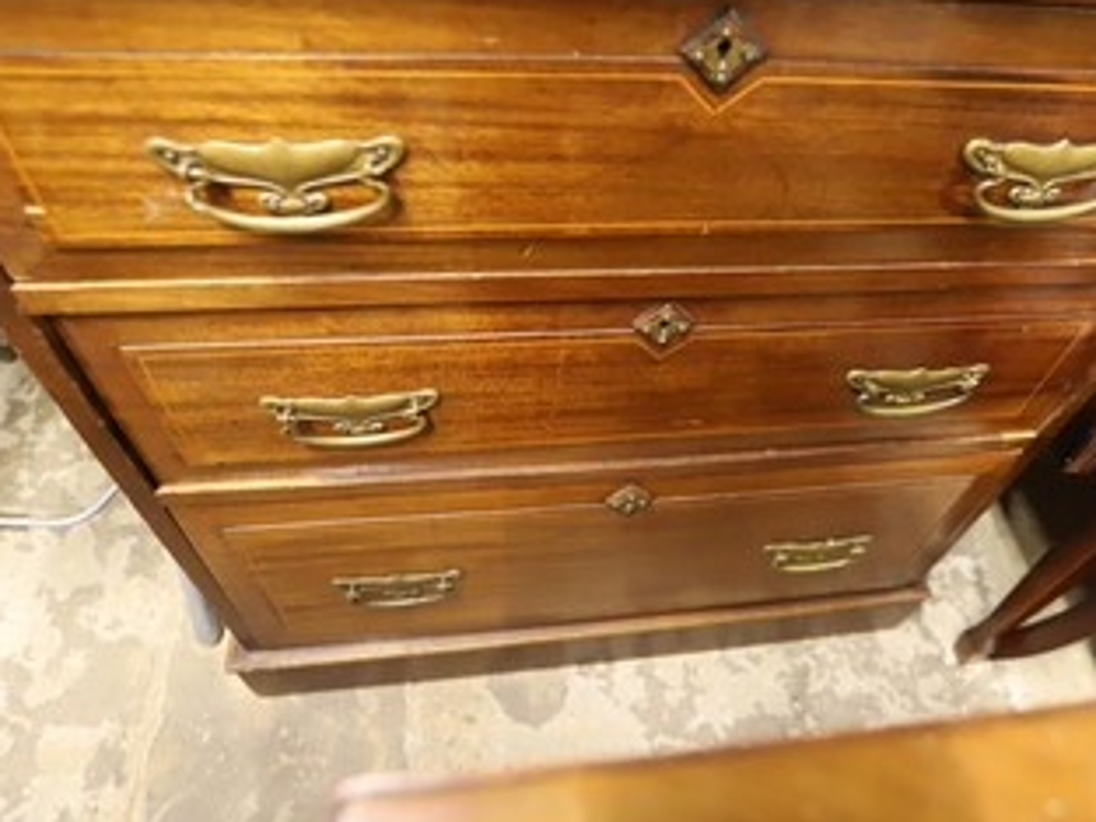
- Give an estimate of the overall length of the bottom drawer located at column 579, row 547. Tell me briefly.
- Estimated 31.2 in.
